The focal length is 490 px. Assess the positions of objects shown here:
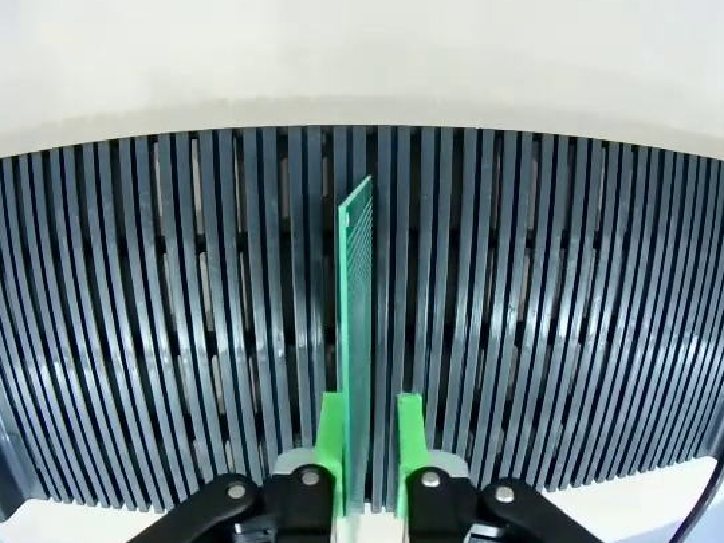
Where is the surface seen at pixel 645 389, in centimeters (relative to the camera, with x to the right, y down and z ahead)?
(14.6, 5.9, 21.2)

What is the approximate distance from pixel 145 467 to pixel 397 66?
0.210 m

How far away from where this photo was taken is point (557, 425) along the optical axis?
0.211 m

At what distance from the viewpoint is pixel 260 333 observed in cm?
18.4

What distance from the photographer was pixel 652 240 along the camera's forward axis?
190mm

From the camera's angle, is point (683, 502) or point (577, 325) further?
point (683, 502)

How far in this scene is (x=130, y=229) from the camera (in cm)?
16.7

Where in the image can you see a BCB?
(357,295)

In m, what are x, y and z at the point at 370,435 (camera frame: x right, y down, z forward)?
(0.004, 0.073, 0.205)

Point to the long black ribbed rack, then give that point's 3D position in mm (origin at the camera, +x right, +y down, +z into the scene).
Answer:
[137, 322], at (-92, 20, 181)

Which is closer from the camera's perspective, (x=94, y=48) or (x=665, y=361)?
(x=94, y=48)

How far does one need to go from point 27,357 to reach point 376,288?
15.9 centimetres

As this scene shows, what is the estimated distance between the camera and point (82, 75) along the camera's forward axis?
0.552ft

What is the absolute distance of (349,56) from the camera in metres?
0.178

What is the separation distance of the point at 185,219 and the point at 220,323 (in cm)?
4.3

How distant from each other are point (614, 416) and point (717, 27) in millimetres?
217

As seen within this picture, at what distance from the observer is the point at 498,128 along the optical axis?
191 mm

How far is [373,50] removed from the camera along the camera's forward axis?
0.178m

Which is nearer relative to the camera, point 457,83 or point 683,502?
point 457,83
